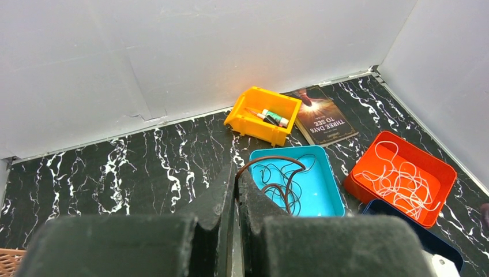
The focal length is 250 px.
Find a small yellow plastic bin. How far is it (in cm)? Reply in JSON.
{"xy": [259, 99], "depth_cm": 71.0}
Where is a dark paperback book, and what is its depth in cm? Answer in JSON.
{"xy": [324, 127], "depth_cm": 69.7}
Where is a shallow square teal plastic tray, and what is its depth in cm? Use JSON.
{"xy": [321, 203], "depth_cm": 57.8}
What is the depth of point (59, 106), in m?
0.589
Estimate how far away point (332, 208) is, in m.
0.566
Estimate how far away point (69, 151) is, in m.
0.663
